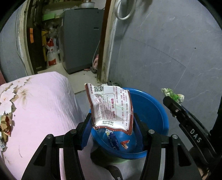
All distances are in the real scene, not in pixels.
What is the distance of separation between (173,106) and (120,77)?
805 mm

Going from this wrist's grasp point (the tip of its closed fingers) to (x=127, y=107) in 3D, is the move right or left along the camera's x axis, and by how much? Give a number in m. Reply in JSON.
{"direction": "right", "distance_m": 0.018}

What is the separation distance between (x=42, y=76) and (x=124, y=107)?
250 mm

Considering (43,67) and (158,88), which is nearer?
(158,88)

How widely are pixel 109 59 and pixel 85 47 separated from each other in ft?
1.284

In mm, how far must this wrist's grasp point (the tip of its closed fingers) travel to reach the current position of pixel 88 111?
639

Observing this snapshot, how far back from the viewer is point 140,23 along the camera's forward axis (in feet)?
1.490

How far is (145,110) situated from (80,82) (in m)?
0.824

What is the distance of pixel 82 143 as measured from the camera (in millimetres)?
67

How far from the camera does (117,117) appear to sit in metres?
0.092

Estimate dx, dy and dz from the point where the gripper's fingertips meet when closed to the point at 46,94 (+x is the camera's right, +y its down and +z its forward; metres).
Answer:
(-0.143, -0.033, 0.018)

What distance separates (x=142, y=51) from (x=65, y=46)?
793mm

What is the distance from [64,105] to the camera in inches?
6.24

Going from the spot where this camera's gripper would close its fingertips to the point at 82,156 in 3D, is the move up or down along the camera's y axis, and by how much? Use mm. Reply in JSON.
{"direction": "down", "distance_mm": 64}

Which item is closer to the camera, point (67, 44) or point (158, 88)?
point (158, 88)

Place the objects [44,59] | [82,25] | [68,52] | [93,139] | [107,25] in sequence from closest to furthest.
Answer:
[93,139] < [107,25] < [82,25] < [68,52] < [44,59]

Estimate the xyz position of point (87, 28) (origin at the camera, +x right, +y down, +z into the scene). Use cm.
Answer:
(-27.5, -74.5, 73.3)

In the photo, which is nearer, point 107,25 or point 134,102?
point 134,102

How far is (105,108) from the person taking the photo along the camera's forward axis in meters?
0.092

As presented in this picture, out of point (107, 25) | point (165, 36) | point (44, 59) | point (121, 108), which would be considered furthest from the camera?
point (44, 59)

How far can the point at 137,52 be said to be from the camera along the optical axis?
0.603 m

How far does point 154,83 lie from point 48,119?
0.644 m

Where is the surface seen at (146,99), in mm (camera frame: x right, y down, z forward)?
(144, 26, 333)

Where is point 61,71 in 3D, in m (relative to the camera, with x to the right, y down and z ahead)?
(-0.733, -0.324, 1.072)

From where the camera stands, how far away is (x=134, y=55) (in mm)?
643

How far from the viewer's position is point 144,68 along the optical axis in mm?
608

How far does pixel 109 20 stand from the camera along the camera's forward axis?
519 millimetres
